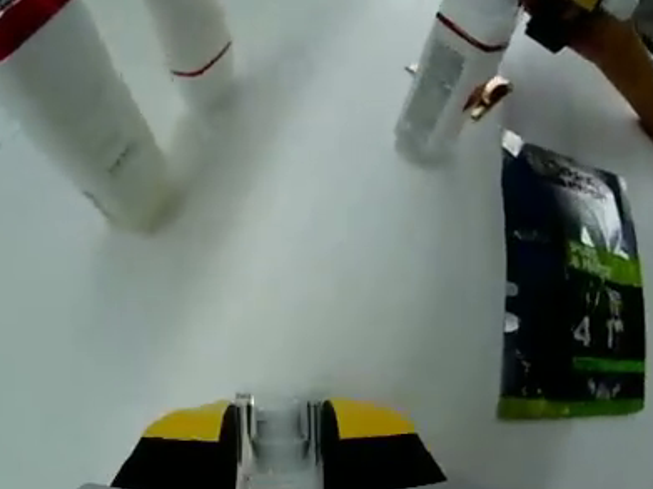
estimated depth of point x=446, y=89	14 centimetres
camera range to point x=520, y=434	13 centimetres
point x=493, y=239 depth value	17 centimetres
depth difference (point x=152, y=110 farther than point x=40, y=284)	5 centimetres
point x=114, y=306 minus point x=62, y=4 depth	8 centimetres
